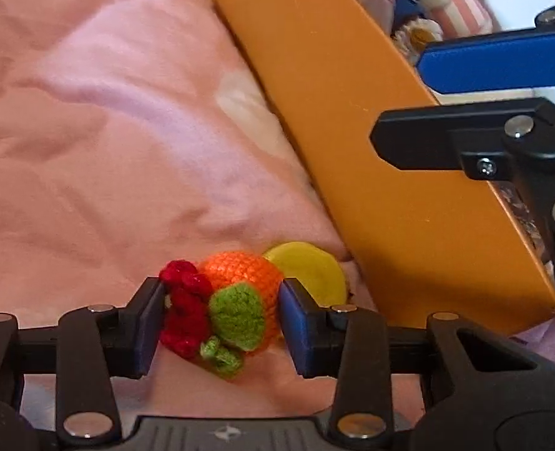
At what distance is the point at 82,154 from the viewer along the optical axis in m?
0.240

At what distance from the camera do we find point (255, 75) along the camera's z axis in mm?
307

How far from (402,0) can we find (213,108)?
16.7cm

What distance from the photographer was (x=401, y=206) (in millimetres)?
208

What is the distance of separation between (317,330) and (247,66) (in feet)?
0.792

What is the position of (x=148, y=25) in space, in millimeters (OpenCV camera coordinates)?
(-83, -130, 278)

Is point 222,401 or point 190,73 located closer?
point 222,401

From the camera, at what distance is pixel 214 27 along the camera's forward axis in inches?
11.96

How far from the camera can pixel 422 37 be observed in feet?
0.923

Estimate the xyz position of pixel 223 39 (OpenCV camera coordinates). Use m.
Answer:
(-0.036, -0.127, 0.300)

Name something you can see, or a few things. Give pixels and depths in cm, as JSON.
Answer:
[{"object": "crocheted fruit toy", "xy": [225, 311], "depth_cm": 14.2}, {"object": "orange box", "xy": [356, 110], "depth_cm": 21.6}, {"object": "yellow disc", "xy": [309, 268], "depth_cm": 24.5}]

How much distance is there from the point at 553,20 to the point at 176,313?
149mm

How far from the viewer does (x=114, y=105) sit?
0.828ft

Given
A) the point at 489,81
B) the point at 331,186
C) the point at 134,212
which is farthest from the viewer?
the point at 331,186

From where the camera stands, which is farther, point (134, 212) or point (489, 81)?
point (134, 212)

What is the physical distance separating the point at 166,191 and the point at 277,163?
0.214 feet

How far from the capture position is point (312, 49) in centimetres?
23.2

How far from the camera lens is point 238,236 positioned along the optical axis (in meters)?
0.250
